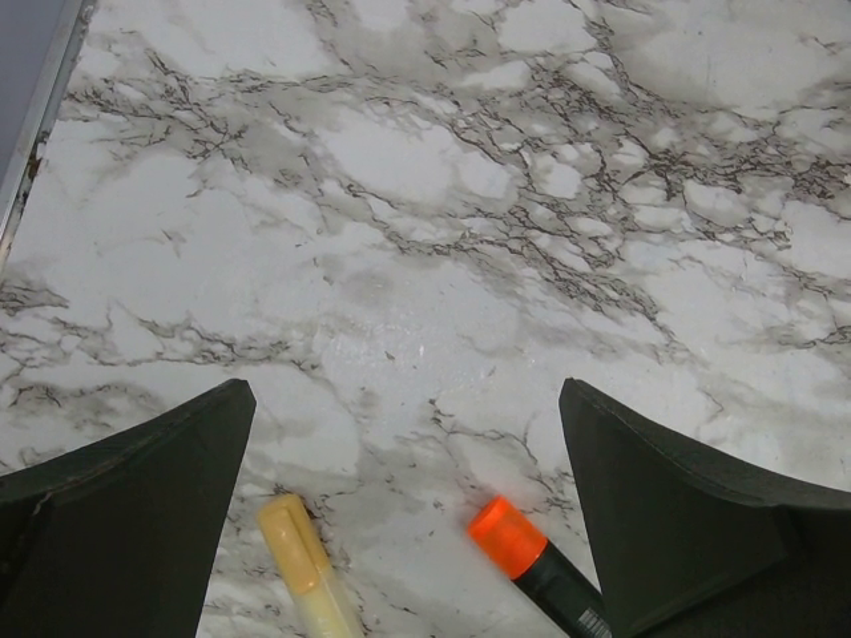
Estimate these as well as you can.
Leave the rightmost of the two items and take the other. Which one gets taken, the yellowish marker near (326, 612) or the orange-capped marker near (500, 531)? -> the yellowish marker
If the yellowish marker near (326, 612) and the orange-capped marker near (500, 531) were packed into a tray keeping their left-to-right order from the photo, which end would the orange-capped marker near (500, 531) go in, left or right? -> right
